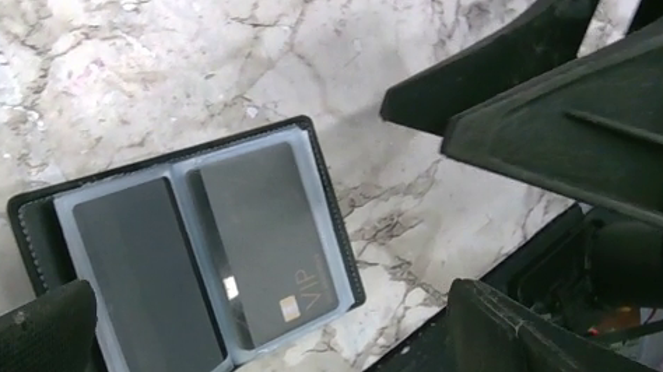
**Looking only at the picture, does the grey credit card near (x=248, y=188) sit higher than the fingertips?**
Yes

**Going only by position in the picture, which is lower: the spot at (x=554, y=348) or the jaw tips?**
The spot at (x=554, y=348)

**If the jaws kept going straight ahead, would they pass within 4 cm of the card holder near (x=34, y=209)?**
No

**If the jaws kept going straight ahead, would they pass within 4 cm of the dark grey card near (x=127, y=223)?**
No

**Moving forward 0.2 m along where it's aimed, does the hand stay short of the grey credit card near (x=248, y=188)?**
No

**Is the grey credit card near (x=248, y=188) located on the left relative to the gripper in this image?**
Yes

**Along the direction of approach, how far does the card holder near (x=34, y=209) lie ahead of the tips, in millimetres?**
58 mm

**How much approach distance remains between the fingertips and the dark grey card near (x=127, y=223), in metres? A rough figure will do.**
0.07 m

